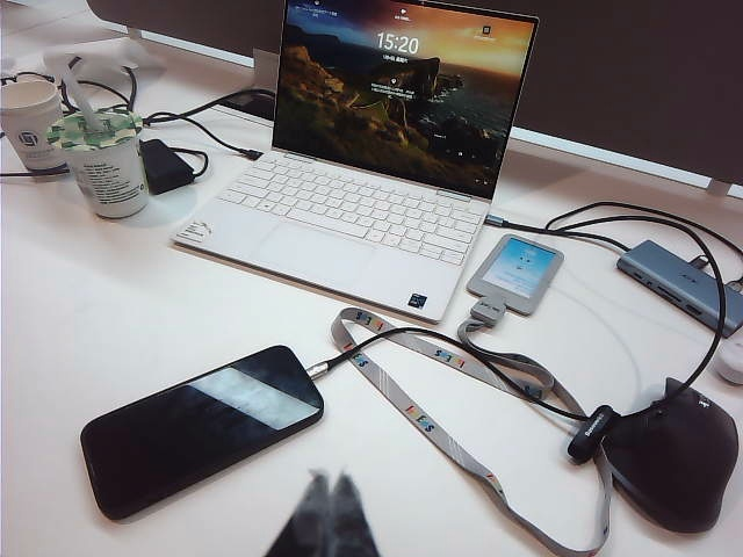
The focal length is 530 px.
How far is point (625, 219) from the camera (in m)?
0.619
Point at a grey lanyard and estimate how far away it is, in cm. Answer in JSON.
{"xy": [362, 318], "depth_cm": 48.2}
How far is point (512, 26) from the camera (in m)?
0.563
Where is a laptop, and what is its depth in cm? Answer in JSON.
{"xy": [365, 203], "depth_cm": 61.1}
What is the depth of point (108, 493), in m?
0.351
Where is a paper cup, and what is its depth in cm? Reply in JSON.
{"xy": [29, 103], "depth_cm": 59.0}
